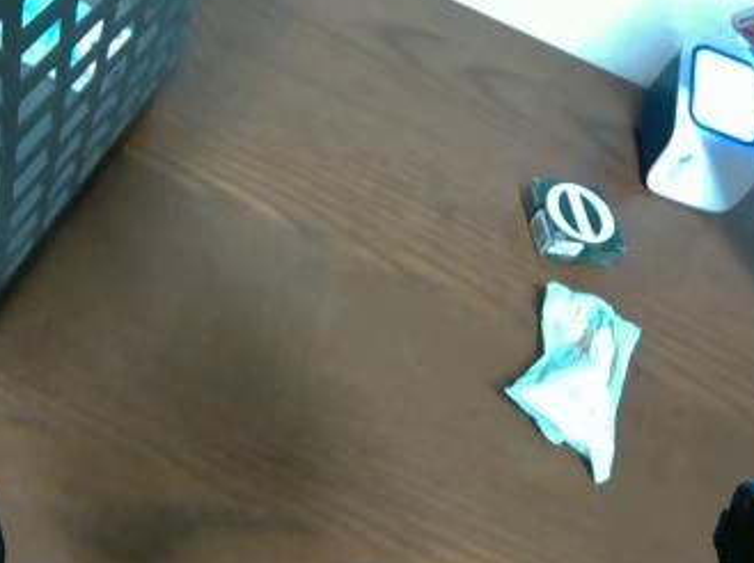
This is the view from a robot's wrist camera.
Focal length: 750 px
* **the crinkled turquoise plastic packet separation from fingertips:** 14.7 inches
